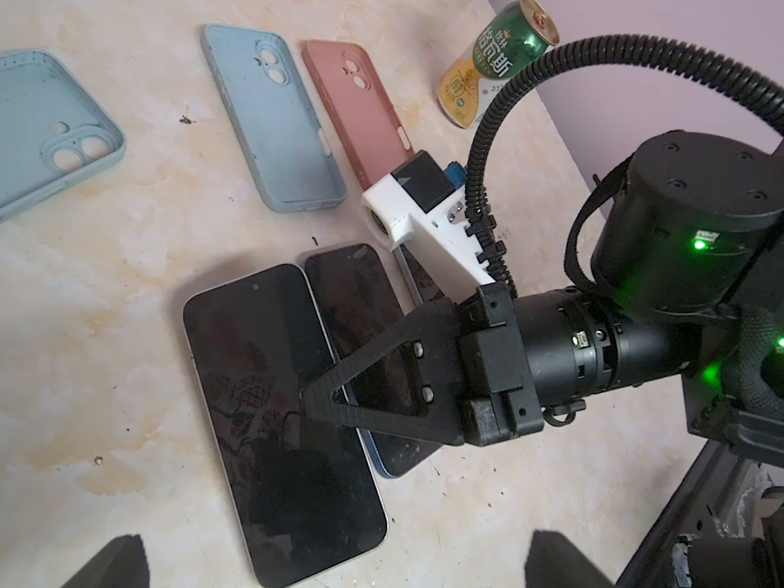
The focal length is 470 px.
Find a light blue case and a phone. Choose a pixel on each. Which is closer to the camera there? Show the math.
Light blue case: at (279, 130), depth ≈ 35.7 cm
Phone: at (297, 462), depth ≈ 25.9 cm
Comparison: 25.9 < 35.7
Closer to the camera: phone
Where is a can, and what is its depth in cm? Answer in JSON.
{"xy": [519, 34], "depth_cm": 43.2}
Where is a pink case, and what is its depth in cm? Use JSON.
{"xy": [343, 75], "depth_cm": 42.7}
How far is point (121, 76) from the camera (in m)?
0.299
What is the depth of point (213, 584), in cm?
22.1
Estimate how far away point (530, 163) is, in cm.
58.4
